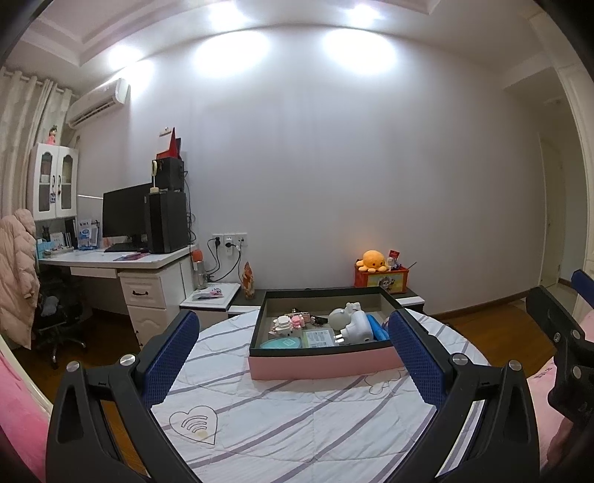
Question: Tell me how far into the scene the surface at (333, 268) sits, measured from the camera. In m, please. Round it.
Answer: 1.5 meters

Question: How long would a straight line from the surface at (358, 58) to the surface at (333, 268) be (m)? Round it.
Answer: 1.7 meters

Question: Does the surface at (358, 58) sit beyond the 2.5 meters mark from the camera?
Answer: nope

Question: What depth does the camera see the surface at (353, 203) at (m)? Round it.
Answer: 1.5 meters

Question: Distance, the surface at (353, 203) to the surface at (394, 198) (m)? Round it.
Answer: 0.3 meters

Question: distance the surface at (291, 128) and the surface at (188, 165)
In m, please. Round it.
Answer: 0.8 meters

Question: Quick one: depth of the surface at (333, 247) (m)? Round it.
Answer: 1.5 meters

